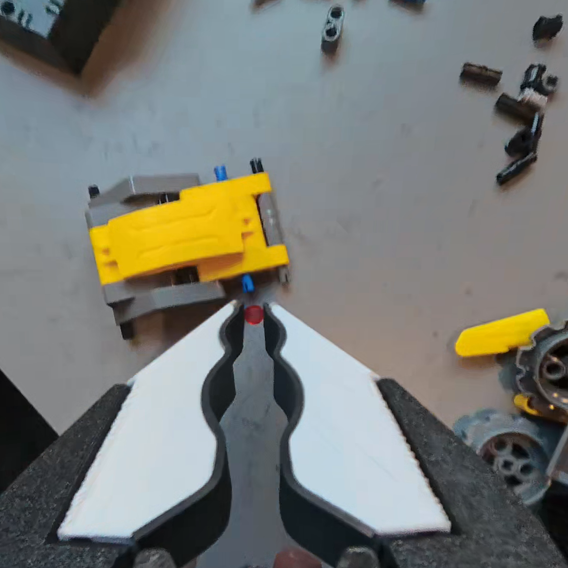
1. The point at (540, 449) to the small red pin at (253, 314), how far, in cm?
12.5 centimeters
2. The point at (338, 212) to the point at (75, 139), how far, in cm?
12.4 centimeters
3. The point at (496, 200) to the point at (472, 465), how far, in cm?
14.0 centimeters
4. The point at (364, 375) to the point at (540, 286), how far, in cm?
12.0 centimeters
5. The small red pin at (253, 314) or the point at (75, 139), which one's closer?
the small red pin at (253, 314)
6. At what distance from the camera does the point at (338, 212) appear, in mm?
182 millimeters
